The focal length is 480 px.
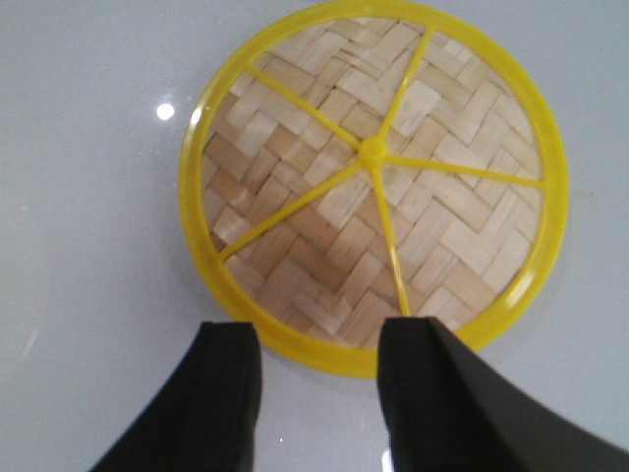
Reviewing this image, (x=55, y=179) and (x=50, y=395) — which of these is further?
(x=55, y=179)

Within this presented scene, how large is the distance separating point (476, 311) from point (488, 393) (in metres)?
0.184

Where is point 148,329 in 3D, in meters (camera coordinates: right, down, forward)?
(-0.094, 0.061, 0.281)

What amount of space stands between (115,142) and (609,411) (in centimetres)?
32.7

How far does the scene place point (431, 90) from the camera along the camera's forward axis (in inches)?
10.69

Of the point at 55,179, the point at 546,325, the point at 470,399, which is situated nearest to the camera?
the point at 470,399

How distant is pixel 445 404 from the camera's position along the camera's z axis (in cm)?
8.6

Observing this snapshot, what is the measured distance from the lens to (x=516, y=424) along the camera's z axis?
7.3 cm

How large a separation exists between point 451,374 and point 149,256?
0.773 feet

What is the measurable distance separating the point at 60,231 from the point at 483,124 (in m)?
0.256

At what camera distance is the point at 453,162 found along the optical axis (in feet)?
0.851

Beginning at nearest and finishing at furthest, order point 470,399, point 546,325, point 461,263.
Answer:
point 470,399 → point 461,263 → point 546,325

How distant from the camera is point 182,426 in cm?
7.8

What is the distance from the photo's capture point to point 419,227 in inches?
9.96

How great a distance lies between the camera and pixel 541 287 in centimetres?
27.9

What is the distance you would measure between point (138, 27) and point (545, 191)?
0.906ft

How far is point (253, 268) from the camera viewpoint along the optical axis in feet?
0.859

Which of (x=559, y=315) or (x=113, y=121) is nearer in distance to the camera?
(x=559, y=315)

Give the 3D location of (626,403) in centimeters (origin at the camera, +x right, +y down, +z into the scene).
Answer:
(17.1, 9.7, 26.4)

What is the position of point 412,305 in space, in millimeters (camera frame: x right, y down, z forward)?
(52, 42, 251)

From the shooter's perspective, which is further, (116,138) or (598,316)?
(116,138)

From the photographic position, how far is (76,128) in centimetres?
31.1

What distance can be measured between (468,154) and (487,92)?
4.3 cm
